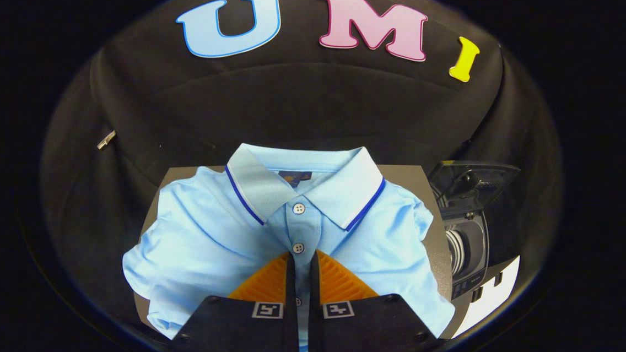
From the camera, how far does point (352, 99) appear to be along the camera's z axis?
22.54 inches

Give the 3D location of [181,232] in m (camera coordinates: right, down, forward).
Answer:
(-0.139, 0.067, 0.144)

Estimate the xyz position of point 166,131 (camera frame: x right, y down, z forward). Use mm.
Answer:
(-612, -227, 556)

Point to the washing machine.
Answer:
[465,238]

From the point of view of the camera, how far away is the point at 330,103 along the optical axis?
0.582 meters

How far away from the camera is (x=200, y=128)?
23.11 inches

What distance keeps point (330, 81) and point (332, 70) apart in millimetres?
48

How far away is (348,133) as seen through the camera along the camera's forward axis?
2.316 ft

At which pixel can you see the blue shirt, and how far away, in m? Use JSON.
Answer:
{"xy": [206, 238], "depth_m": 0.148}

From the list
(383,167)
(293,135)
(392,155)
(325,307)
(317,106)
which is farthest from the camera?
(392,155)

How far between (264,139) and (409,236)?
655mm

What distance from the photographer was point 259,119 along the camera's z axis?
1.991 feet

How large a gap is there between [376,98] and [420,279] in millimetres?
638

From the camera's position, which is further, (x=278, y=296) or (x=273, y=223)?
(x=273, y=223)

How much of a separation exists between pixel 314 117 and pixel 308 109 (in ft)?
0.135

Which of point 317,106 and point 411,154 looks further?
point 411,154

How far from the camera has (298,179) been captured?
0.198 m

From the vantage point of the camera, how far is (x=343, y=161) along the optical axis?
0.211 metres

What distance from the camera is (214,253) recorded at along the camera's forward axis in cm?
13.8
